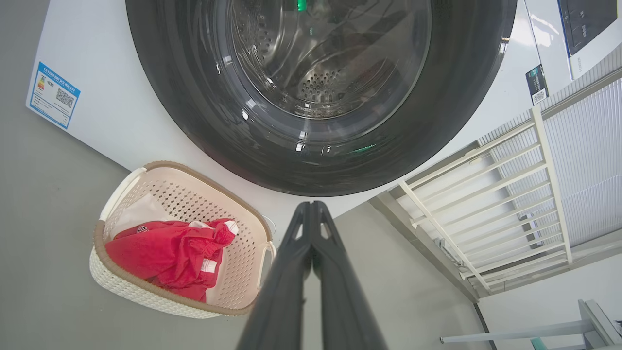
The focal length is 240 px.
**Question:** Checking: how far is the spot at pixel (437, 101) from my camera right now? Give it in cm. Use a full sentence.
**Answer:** Along the camera's viewing axis, the spot at pixel (437, 101) is 36.7 centimetres out.

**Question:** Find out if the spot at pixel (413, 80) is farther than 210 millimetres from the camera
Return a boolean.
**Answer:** true

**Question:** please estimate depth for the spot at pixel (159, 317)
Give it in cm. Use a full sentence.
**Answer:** In this image, the depth of the spot at pixel (159, 317) is roughly 43.7 centimetres.

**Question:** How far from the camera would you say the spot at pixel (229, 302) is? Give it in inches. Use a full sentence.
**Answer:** The spot at pixel (229, 302) lies at roughly 19.6 inches from the camera.

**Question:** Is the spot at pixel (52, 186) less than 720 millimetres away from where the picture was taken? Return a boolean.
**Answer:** true

